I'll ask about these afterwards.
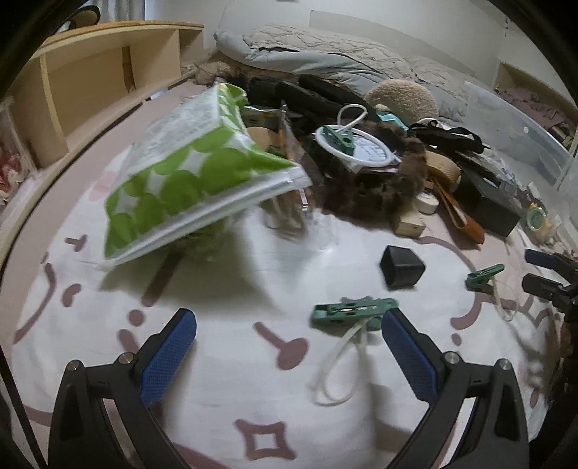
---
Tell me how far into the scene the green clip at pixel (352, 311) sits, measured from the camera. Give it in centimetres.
12.4 centimetres.
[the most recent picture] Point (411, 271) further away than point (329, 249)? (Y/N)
N.
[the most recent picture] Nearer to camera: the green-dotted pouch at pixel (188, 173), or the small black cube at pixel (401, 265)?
The green-dotted pouch.
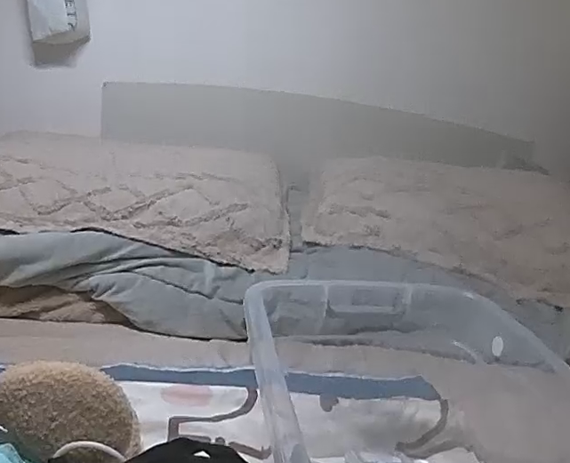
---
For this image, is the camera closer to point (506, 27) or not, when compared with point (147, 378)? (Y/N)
N.
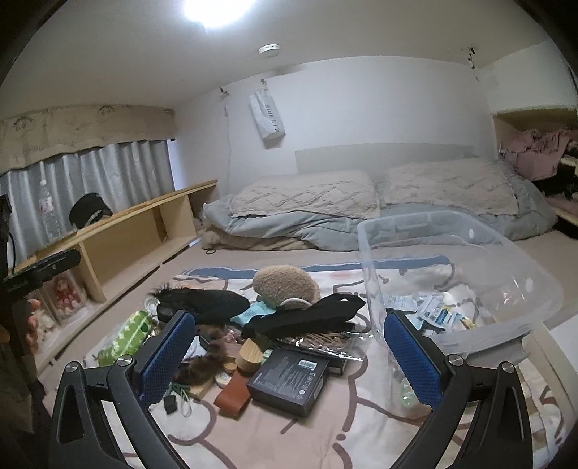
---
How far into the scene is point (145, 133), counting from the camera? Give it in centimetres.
104.6 centimetres.
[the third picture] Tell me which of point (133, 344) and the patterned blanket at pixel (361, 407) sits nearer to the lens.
The patterned blanket at pixel (361, 407).
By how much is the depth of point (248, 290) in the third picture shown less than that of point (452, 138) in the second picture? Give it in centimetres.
78.7 centimetres.
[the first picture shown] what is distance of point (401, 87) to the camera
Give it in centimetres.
28.0 centimetres.
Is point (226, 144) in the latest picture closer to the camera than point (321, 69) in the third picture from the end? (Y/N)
N.
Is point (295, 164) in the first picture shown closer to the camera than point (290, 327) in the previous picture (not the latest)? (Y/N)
Y.
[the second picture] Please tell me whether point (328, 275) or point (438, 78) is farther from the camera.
Point (438, 78).
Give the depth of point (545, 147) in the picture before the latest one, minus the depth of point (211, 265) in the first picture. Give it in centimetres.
132.8 centimetres.
